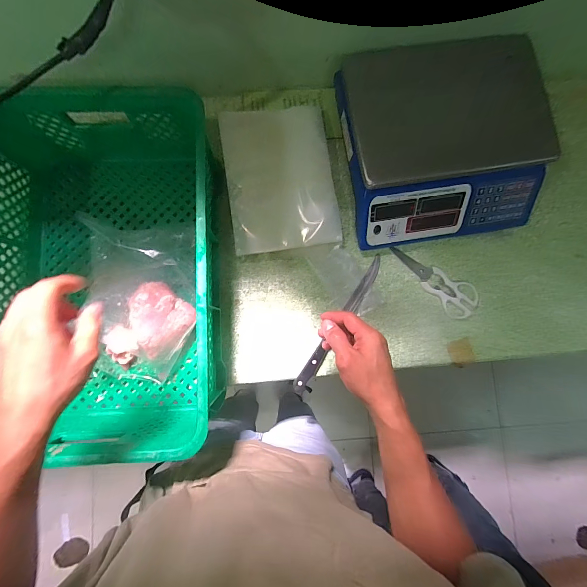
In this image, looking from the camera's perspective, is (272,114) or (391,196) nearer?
(391,196)

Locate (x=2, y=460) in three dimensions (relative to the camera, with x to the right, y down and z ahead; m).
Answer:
(-0.239, 0.137, 0.248)

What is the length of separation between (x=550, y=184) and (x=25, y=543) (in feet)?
3.110

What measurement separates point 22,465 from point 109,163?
1.757 ft

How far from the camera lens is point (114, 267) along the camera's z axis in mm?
550

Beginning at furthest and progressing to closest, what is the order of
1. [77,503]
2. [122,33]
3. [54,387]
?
[77,503] > [122,33] > [54,387]

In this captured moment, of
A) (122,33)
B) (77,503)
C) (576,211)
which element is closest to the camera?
(122,33)

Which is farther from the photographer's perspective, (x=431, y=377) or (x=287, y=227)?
(x=431, y=377)

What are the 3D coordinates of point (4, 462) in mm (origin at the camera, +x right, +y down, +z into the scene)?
(-237, 138, 248)

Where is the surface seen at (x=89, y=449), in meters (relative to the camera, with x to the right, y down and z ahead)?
(-0.274, 0.209, 0.406)

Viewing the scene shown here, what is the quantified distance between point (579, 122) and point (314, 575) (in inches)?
35.95

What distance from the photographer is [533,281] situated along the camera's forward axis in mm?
595

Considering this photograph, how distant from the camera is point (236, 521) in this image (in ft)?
1.006

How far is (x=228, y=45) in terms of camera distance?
0.573 meters

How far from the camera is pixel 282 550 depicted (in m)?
0.273

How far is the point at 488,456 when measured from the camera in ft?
4.620

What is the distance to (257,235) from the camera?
0.572 meters

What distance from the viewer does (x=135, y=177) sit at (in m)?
0.584

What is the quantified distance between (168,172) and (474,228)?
59.3cm

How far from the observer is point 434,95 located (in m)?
0.539

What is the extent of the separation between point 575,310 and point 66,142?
38.92 inches

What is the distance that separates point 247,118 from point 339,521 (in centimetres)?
63.7

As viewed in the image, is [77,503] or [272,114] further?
[77,503]
